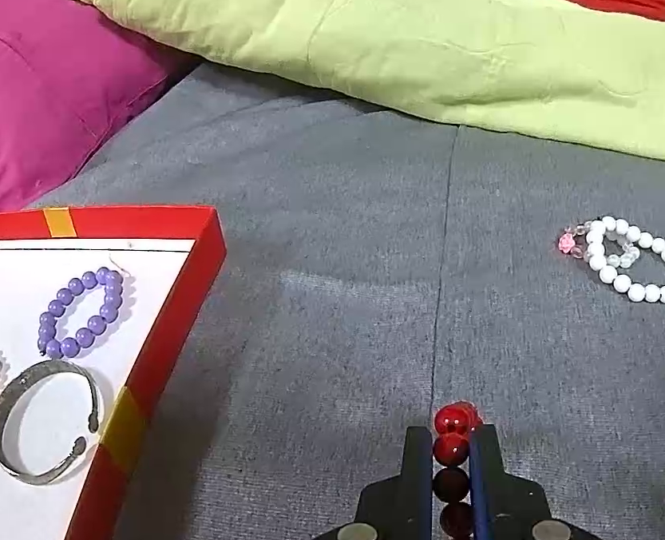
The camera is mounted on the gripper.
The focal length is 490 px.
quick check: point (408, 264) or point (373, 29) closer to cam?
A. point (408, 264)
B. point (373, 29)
A.
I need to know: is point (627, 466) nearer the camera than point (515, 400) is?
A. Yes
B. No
A.
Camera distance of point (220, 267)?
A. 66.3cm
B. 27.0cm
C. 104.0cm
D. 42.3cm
B.
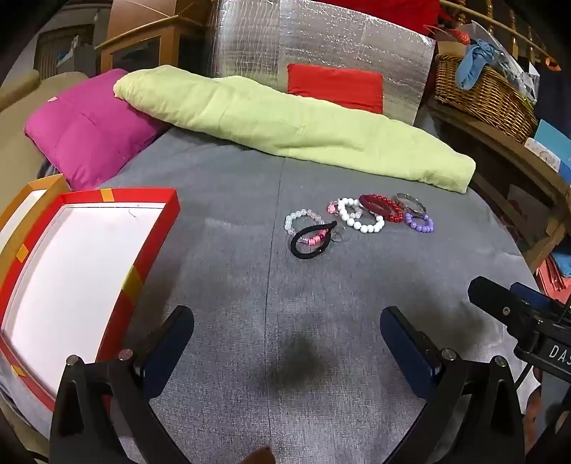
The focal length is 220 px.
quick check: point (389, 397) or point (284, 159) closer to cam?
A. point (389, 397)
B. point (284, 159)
A.
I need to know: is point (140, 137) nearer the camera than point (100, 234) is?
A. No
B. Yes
A.
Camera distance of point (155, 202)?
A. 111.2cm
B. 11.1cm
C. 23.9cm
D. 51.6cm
C.
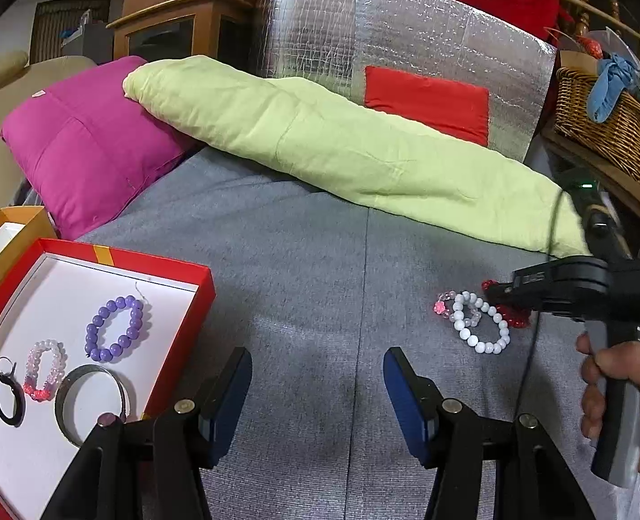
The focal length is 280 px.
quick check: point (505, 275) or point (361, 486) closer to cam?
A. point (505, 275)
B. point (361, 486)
B.
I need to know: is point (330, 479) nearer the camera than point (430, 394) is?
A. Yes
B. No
B.
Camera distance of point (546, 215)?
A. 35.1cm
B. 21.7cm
A.
